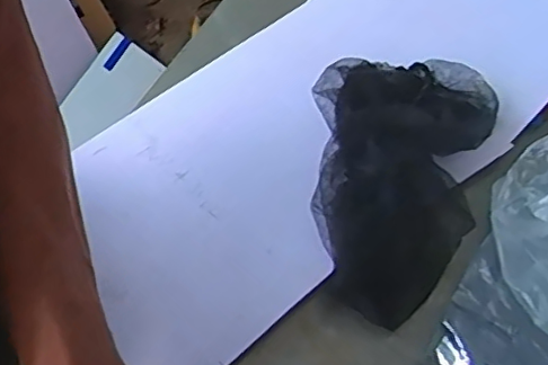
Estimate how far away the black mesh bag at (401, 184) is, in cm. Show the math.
Edges: (391, 64), (391, 331)
Physical size ≈ 19.7 cm
Apparent size = 331 - 64 = 267 px
Focal length ≈ 660 px
Distance from the camera = focal length · physical size / apparent size = 660 · 19.7 / 267 = 48.7 cm
